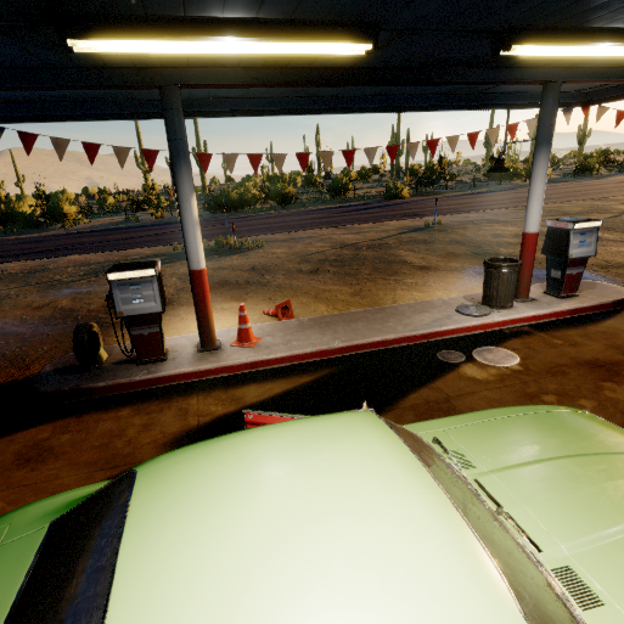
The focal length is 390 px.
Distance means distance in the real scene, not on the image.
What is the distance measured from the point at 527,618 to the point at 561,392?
14.9 ft

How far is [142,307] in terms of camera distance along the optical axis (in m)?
5.73

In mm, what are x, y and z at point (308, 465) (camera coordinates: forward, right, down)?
(2051, -22, 810)

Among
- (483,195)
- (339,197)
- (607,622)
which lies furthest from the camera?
(339,197)

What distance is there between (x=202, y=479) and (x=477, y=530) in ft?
4.44

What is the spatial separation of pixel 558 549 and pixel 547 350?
4.99 metres

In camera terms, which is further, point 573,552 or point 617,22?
point 617,22

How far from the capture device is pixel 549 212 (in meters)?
18.0

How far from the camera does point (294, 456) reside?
2.12m

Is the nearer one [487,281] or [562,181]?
[487,281]

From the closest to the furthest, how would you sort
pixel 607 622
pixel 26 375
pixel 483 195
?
pixel 607 622 < pixel 26 375 < pixel 483 195

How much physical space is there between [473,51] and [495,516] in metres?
5.70

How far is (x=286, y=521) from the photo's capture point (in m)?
1.72

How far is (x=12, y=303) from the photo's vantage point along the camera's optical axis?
994 centimetres

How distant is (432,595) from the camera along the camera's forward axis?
1.45 m

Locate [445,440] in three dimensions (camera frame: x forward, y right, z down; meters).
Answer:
(2.92, 0.99, 0.96)

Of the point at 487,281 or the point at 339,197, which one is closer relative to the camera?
the point at 487,281

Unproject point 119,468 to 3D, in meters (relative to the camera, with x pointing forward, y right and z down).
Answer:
(4.19, -2.10, 1.71)

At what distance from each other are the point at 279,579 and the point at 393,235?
14.7 metres

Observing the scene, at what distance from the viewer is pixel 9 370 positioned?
6.59 m

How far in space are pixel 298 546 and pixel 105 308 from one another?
9.15 m

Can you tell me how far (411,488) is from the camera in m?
1.92

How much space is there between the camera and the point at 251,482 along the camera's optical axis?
1952 millimetres
